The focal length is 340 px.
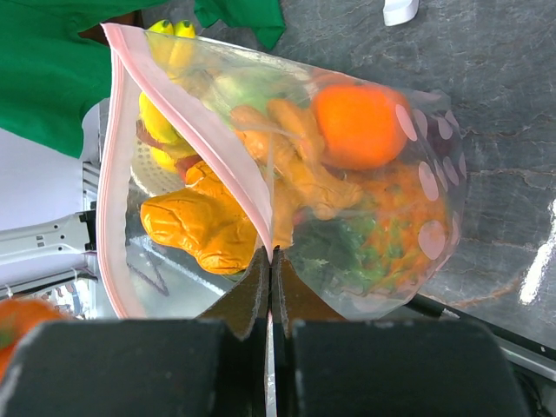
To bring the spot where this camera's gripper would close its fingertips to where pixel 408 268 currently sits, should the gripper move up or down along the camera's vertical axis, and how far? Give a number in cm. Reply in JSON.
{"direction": "down", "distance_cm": 2.2}

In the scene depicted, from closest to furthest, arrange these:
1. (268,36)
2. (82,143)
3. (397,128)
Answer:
(397,128)
(82,143)
(268,36)

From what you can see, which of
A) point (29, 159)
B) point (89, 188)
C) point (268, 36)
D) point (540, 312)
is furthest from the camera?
point (89, 188)

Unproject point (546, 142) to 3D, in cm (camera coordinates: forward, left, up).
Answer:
(30.1, -24.3, 6.0)

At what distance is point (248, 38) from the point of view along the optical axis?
48.3cm

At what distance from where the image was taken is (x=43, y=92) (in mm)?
329

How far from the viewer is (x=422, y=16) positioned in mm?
346

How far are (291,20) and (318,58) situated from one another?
6.7cm

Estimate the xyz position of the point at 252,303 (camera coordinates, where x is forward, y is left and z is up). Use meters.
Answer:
(0.087, 0.006, -0.024)

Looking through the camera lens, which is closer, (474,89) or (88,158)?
(474,89)

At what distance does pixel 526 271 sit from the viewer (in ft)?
1.07

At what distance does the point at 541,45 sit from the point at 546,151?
9.2cm

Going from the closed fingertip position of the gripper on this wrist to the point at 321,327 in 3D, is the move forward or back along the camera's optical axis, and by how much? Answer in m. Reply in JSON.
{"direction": "back", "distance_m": 0.116}

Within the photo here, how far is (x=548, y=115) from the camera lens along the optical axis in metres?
0.30

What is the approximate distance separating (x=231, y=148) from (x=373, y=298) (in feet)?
0.51

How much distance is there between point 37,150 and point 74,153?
0.53 m

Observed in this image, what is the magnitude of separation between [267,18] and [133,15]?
312 millimetres

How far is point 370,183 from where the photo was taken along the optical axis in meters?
0.21

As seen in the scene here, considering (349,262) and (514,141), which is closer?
(349,262)

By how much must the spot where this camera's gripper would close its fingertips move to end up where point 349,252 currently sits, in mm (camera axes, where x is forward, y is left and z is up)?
(55, -46, -5)

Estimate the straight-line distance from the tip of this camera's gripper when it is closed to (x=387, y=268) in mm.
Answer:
112

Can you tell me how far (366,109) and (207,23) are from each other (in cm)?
41.0

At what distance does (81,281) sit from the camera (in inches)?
35.83

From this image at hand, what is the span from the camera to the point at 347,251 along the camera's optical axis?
203mm

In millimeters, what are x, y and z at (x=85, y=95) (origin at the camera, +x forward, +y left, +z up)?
(358, 203, 122)

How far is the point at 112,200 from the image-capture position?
0.610ft
